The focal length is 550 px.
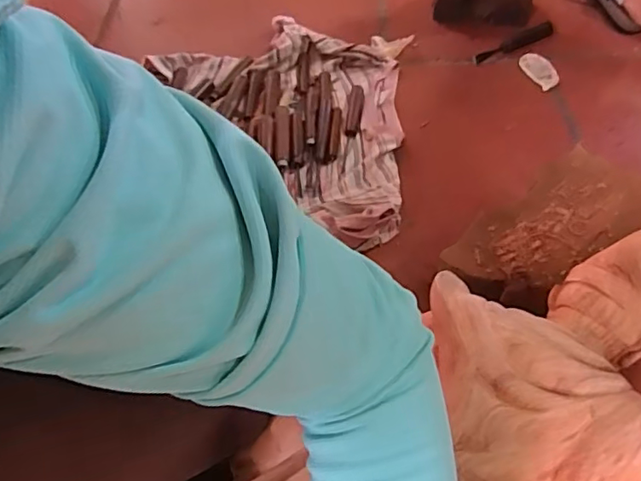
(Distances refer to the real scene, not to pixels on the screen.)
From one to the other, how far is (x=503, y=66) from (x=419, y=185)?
13.37 inches

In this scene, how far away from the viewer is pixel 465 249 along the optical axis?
0.595 meters

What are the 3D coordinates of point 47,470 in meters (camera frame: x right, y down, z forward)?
(-0.083, 0.070, 0.176)

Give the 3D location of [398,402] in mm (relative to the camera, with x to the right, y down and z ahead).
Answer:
(32, 65, 222)

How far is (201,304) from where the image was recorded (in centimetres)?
15.2

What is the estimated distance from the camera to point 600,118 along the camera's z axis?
2.799 ft

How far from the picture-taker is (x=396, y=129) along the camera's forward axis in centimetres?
80.5

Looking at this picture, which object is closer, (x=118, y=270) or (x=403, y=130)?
(x=118, y=270)

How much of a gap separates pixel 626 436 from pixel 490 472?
0.090 metres

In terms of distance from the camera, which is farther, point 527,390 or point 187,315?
point 527,390

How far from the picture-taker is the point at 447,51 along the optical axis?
987 millimetres

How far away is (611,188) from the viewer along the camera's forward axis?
0.640m

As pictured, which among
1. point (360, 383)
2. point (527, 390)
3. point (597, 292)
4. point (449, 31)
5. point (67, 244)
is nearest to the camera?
point (67, 244)

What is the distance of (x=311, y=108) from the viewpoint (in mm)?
860

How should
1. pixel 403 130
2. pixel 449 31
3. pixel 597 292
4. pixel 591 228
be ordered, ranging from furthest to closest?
pixel 449 31 > pixel 403 130 > pixel 591 228 > pixel 597 292

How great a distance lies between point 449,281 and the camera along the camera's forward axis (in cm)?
45.6

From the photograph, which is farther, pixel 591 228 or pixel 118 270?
pixel 591 228

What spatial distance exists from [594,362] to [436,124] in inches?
21.04

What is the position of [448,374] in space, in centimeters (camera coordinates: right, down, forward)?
(8.1, 8.4, 34.2)

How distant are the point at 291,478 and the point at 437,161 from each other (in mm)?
592

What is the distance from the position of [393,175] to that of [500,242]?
21.2 cm

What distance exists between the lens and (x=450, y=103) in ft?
2.918
